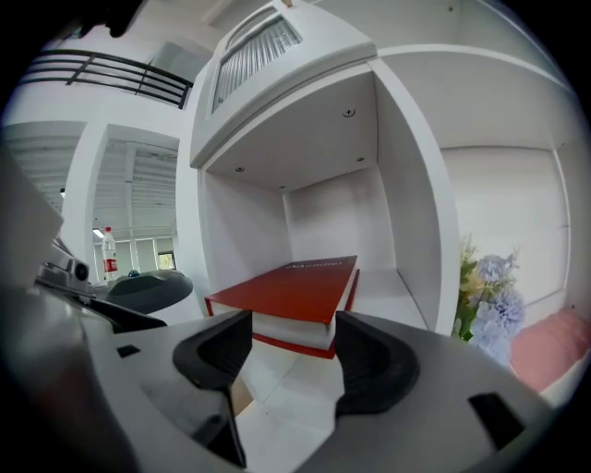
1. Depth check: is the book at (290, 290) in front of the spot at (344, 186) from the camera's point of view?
Yes.
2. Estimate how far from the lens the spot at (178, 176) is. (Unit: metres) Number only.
0.920
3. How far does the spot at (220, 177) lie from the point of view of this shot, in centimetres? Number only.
21.5
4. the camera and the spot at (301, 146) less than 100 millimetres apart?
No.
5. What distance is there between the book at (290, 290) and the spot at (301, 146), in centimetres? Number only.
19.3
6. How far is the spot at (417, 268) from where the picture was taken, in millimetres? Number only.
116
